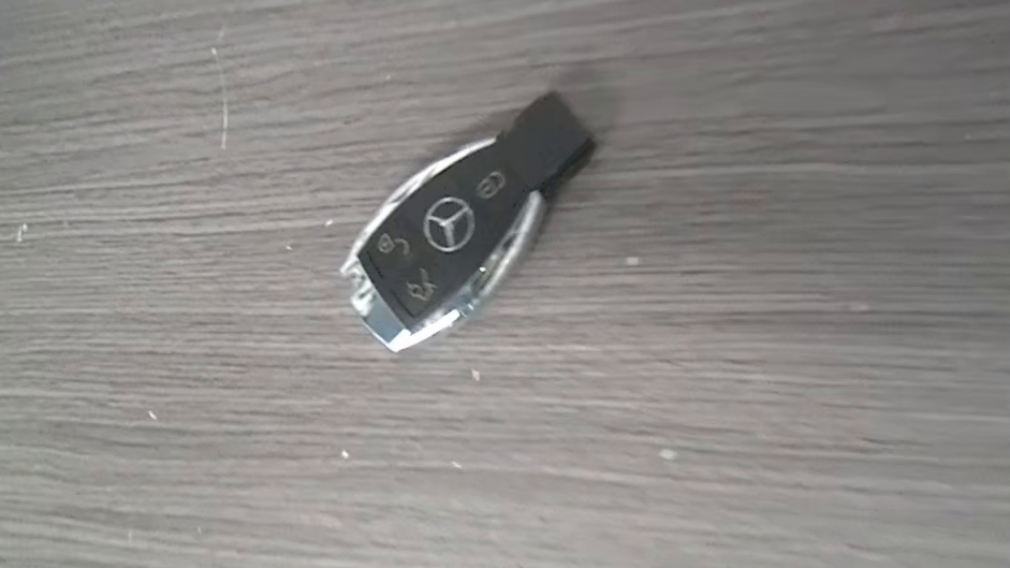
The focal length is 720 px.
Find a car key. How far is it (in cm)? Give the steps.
Pixel: (451, 230)
Opposite edges: (364, 321), (572, 113)
Size in pixels = √((572 − 364)² + (321 − 113)²) = 294 px
Actual size ≈ 7.5 cm
Distance from the camera = focal length × actual size ÷ size in pixels = 720 × 7.5 ÷ 294 = 18.4 cm
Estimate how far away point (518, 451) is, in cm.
19.6
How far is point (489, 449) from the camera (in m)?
0.198
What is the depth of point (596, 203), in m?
0.191
